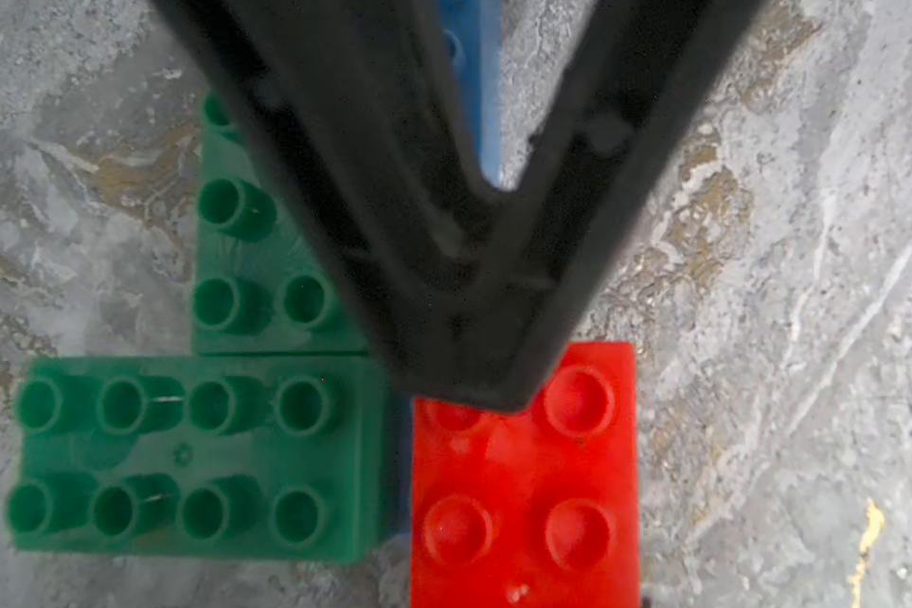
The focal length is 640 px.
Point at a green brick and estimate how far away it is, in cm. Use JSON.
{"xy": [207, 458], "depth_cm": 11.0}
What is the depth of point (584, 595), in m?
0.088
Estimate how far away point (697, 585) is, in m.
0.130
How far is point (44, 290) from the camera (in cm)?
15.9
